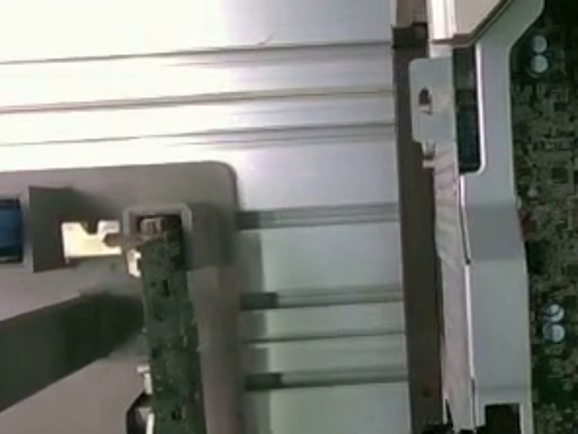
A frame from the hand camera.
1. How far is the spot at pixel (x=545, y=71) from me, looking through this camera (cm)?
34.4 centimetres
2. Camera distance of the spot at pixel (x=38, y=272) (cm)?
39.3 centimetres
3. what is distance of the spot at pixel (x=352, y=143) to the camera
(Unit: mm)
377 millimetres
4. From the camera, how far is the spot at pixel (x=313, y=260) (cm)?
38.1 centimetres
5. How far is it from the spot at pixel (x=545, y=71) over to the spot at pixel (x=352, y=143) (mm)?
99 millimetres
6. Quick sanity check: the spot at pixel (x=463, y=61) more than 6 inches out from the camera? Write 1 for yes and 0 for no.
1
